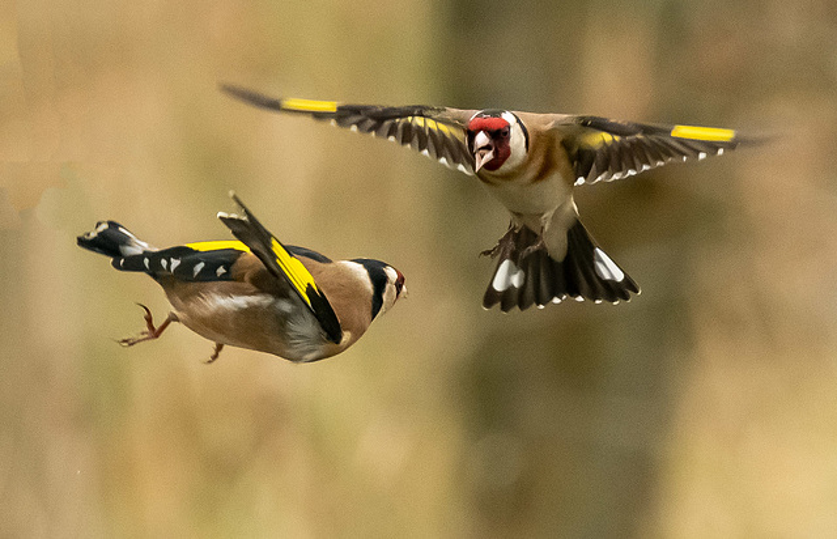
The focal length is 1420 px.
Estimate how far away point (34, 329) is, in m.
0.792
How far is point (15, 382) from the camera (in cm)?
79.9
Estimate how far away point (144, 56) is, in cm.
79.4
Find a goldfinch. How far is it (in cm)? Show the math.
Pixel: (527, 179)
Edges: (225, 89), (731, 148)
Apparent size = sqrt((731 - 225)**2 + (148 - 89)**2) = 509 px
Physical size ~ 21.5 cm
Depth = focal length * physical size / apparent size = 1420 * 21.5 / 509 = 60.0 cm
